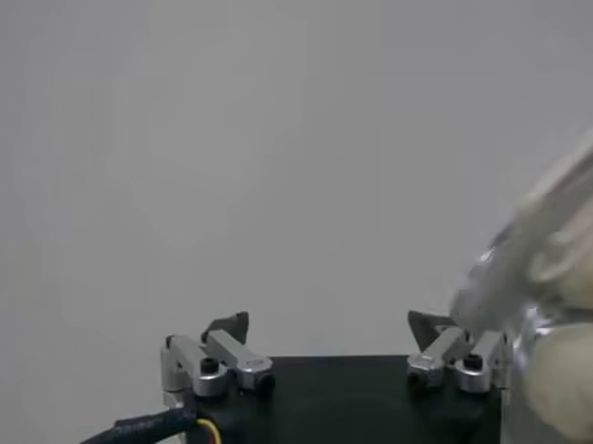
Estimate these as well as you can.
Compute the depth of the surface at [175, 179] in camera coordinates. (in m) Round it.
It's 0.45 m away.

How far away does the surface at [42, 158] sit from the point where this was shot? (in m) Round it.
I'd estimate 0.47 m.

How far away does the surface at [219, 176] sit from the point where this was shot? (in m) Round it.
The depth is 0.44 m.

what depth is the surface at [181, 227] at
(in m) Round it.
It's 0.45 m away.

